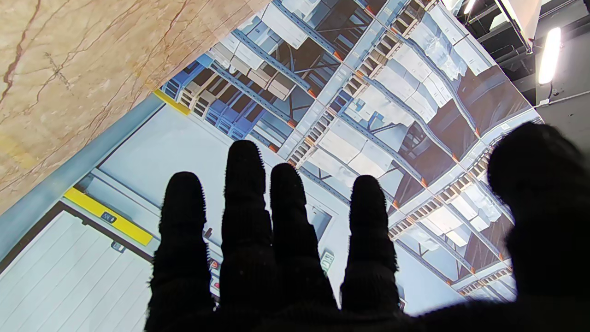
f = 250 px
Input: is pixel [451, 56] closer than 50 in to the camera
Output: Yes
Input: Which lies at the greater depth: pixel [113, 220] or pixel [227, 139]? Reply in plain English.
Output: Farther: pixel [227, 139]
Input: Estimate the camera's range to pixel [333, 59]. (Unit: inches) No need to be exact. Reply in plain English.
Output: Maybe 24 in.
Input: Pixel [51, 254] vs pixel [215, 74], which is nearer the lens? Reply in plain English.
Output: That's pixel [51, 254].
